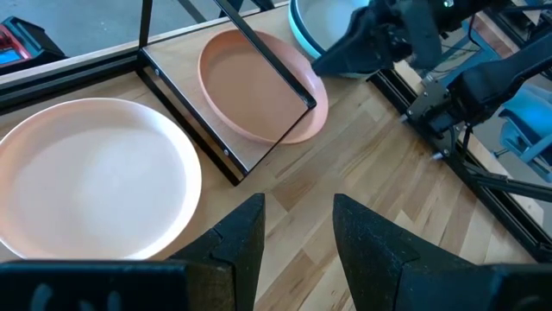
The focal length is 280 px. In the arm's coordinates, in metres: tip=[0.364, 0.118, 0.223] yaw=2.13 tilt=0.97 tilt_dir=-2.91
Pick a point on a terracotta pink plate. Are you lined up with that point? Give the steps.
Terracotta pink plate: at (254, 100)
Where the gripper would land if lowered straight down: (193, 283)
Offset right in the image ≈ 0.037 m
Offset up in the image ≈ 0.222 m
Image right, in the arm's axes = (cos(yaw), sin(yaw)) = (cos(2.13), sin(2.13)) = (-0.531, 0.848)
Image up, in the arm's axes = (-sin(yaw), cos(yaw)) = (-0.848, -0.531)
Move = offset right × image right + offset up × image up = 0.037 × (-0.531, 0.848) + 0.222 × (-0.848, -0.531) = (-0.208, -0.087) m
Goal = tip + move = (0.364, 0.118) + (-0.208, -0.087) = (0.156, 0.031) m
Length of the move = √((-0.208)² + (-0.087)²) = 0.225 m
Lined up (within 0.02 m)? 0.225 ≥ 0.02, so no
